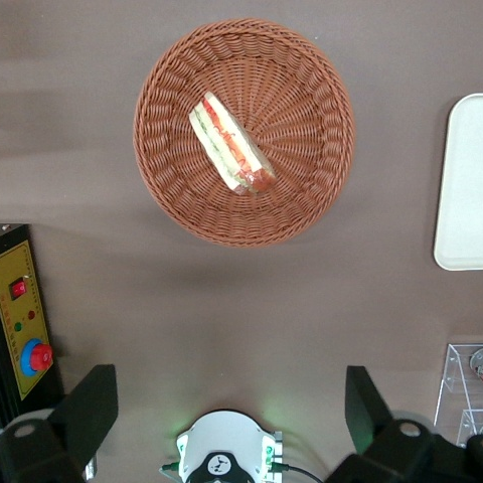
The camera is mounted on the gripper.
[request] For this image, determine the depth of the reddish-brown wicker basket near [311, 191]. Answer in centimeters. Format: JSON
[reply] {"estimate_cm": 56.4}
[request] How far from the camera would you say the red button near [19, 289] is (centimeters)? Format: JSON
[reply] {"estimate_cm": 58.5}
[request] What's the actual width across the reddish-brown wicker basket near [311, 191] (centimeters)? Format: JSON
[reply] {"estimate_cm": 29.2}
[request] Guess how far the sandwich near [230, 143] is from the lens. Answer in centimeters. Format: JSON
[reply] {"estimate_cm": 47.7}
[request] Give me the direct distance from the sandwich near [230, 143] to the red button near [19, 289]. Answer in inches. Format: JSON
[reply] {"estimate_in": 15.5}
